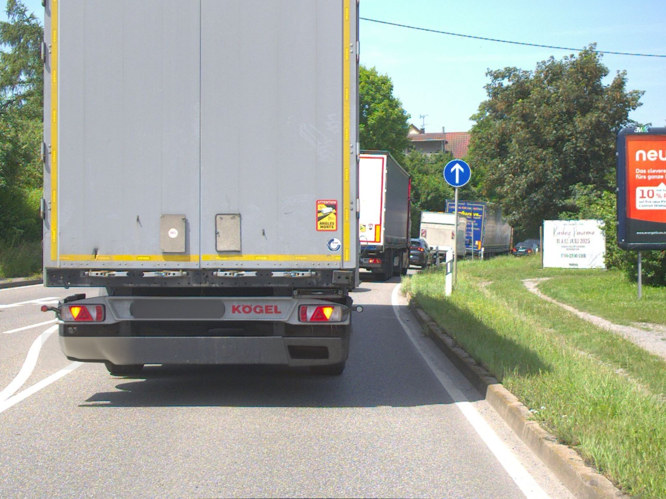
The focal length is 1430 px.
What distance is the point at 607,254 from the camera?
169ft

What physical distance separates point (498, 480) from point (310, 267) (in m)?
3.50

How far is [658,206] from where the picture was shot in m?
33.5

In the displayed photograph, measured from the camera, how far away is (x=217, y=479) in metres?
8.42

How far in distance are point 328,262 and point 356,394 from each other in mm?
1818

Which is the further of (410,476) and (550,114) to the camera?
(550,114)

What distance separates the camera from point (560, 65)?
5839cm

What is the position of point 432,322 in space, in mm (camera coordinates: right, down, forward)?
(1579, 1151, 22760)

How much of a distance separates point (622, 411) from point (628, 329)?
55.7 ft

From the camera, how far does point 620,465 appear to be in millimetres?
7709

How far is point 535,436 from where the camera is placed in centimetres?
968

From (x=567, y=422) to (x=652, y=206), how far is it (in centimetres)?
2461

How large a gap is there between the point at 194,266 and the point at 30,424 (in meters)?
1.79

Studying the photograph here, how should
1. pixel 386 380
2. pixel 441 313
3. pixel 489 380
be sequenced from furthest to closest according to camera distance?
pixel 441 313 → pixel 386 380 → pixel 489 380

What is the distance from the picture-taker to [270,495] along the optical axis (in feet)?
26.0

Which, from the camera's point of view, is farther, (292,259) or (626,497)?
(292,259)

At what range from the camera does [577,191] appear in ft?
187

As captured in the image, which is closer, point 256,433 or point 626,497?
point 626,497

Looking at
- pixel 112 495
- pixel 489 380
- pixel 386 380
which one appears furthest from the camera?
pixel 386 380

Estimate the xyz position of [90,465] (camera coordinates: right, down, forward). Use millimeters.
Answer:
(-1540, 1363, 9022)

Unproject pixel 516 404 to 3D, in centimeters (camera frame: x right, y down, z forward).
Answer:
(141, 119, 1102)

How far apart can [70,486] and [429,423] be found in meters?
3.49

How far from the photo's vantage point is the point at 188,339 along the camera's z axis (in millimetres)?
12263
